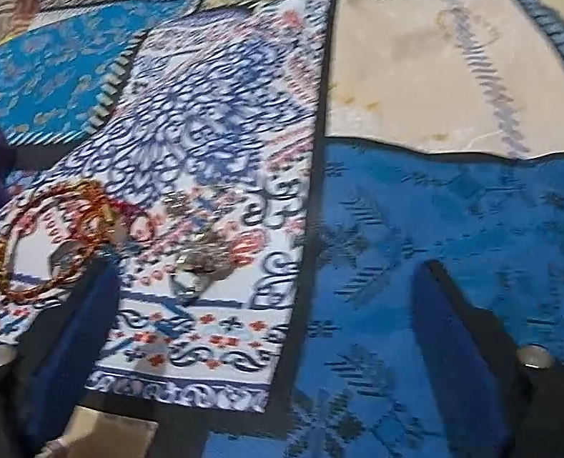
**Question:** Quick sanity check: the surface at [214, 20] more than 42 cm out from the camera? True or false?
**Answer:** False.

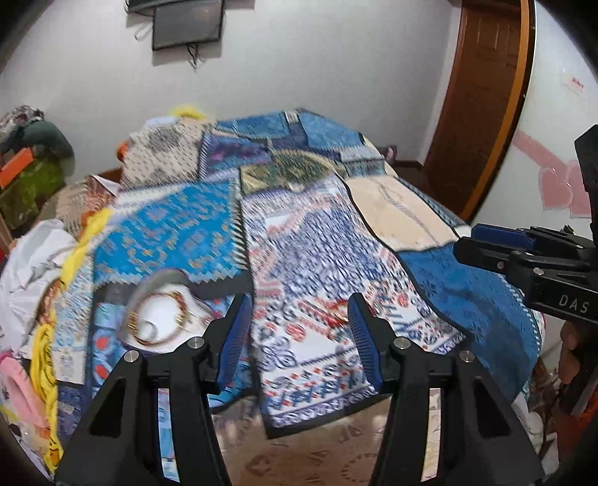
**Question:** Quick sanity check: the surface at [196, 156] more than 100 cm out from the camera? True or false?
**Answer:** False.

